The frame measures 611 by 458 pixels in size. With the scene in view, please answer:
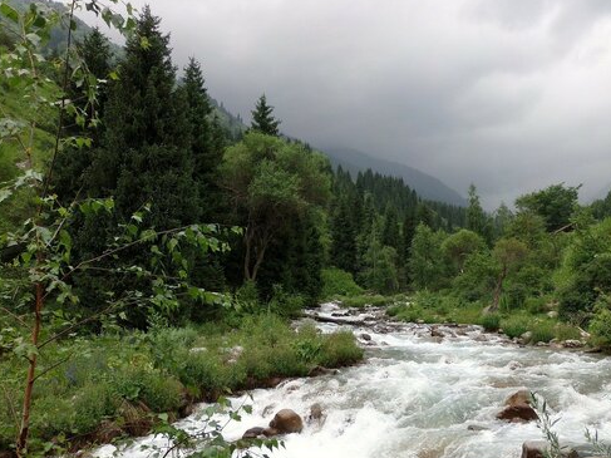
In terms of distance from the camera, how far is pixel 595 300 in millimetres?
22562

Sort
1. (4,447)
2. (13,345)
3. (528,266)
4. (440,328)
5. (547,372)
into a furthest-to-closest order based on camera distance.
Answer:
1. (528,266)
2. (440,328)
3. (547,372)
4. (4,447)
5. (13,345)

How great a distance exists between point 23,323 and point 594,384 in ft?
45.9

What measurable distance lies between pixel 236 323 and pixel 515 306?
18.1 m

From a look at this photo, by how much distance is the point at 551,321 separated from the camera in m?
23.4

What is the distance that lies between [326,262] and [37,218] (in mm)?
65177

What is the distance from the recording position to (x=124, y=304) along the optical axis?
2.78 metres

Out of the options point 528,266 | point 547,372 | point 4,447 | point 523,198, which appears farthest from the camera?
point 523,198

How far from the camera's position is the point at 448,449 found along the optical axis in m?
8.87

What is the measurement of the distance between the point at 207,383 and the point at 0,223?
19.6 meters

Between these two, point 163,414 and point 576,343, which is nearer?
point 163,414

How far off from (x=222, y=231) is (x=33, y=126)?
1.17 meters

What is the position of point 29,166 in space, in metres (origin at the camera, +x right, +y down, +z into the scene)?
(-1.45, -0.33, 2.57)

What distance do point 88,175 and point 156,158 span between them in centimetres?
284

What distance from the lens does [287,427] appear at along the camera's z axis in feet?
34.2

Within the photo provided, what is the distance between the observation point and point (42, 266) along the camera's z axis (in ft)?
8.52

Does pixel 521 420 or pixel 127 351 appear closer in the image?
pixel 127 351

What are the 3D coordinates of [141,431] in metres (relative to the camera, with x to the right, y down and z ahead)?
(-3.34, 4.10, 9.79)

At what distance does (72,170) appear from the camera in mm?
22284

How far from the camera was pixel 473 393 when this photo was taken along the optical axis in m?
12.0

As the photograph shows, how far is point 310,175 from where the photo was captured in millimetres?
32346

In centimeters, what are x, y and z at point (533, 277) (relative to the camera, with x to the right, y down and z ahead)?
(1502, 322, 3152)

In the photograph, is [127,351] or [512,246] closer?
[127,351]
